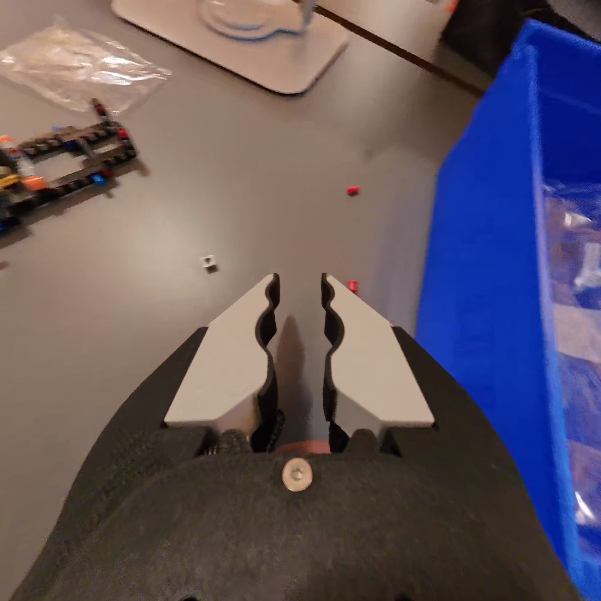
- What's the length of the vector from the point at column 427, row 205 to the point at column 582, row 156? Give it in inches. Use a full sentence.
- The 3D distance between the point at column 427, row 205 and the point at column 582, row 156 comes to 5.0 in.
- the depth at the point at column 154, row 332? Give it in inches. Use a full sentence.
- The z-distance from the camera to the point at column 154, row 332 is 6.3 in.
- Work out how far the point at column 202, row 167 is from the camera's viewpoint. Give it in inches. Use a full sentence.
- The range from the camera to the point at column 202, row 167 is 8.3 in.
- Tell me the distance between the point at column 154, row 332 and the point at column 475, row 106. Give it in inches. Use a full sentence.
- The segment joining the point at column 154, row 332 and the point at column 475, row 106 has a length of 16.5 in.
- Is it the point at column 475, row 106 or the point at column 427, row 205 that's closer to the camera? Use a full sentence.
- The nearer to the camera, of the point at column 475, row 106 and the point at column 427, row 205, is the point at column 427, row 205.
